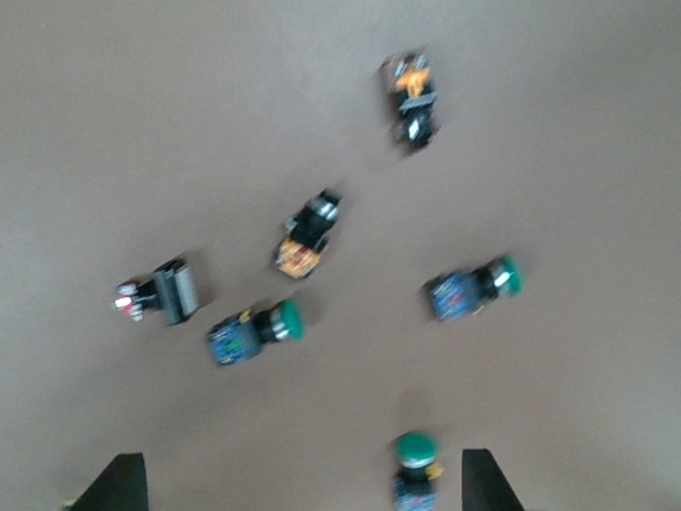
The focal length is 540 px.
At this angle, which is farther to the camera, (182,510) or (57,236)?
(182,510)

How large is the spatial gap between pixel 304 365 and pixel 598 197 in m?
0.32

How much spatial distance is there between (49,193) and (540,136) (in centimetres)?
42.8

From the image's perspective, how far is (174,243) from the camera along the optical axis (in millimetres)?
470

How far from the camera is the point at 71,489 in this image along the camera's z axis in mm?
514

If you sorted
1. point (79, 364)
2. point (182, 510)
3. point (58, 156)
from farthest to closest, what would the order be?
point (182, 510) → point (79, 364) → point (58, 156)

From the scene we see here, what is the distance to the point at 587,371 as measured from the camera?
53.5cm

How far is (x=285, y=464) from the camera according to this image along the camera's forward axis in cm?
52.9

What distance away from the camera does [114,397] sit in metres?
0.50

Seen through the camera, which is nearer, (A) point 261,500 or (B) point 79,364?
(B) point 79,364

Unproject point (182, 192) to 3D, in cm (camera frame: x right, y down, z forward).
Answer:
(-13.6, -5.4, 46.1)

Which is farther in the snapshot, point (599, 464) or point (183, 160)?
point (599, 464)

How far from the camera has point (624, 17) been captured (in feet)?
1.51

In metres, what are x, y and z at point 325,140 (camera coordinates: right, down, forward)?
(-0.013, -0.098, 0.462)

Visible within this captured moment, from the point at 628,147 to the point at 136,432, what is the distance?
53.0cm

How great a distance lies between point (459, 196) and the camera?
48.3 centimetres

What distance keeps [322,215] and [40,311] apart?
265mm

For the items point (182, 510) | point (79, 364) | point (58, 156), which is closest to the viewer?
point (58, 156)

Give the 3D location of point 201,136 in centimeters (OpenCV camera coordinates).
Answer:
(-11.7, -10.0, 45.3)

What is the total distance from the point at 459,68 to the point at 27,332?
44.5 cm

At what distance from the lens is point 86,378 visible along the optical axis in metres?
0.49

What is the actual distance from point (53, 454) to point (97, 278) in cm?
18.3

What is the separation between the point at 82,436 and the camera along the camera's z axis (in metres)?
0.50
